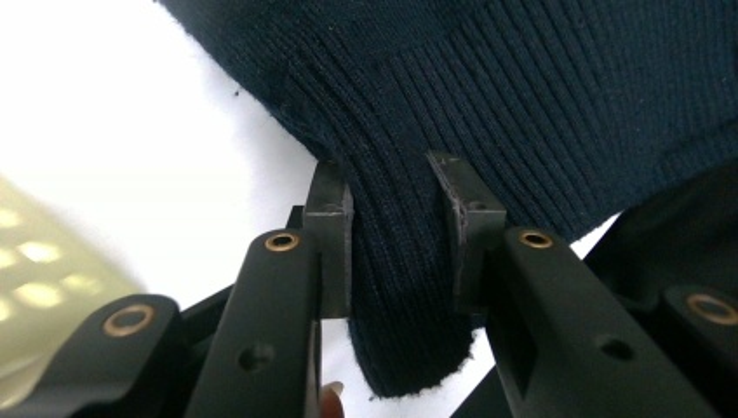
In camera coordinates, the garment at (401, 262) has a depth of 9.7 cm.
Seen from the camera, the point at (211, 169) lies at a depth of 13.7 cm.
Comparing the point at (14, 307) with the point at (507, 114), the nearer to the camera is the point at (14, 307).
Measured from the camera, the point at (155, 162) is 13.5 cm away.
Taking depth into account, the point at (394, 84) and the garment at (401, 262) are 5.1 cm apart.
From where the picture was taken, the point at (394, 84) is about 10.9 cm away.
The actual distance between the point at (14, 307) and the point at (507, 114) is close to 14.2 cm.
From where the picture was taken, the point at (314, 30) is about 10.2 cm away.
